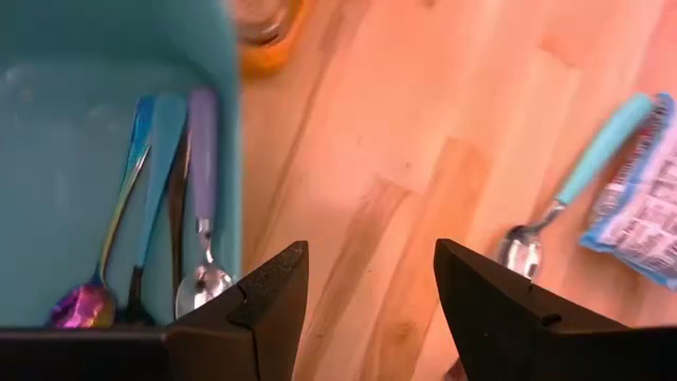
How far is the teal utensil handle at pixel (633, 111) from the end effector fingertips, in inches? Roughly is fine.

11in

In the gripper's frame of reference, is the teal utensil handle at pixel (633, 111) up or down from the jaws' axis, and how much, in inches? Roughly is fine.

up by 1in

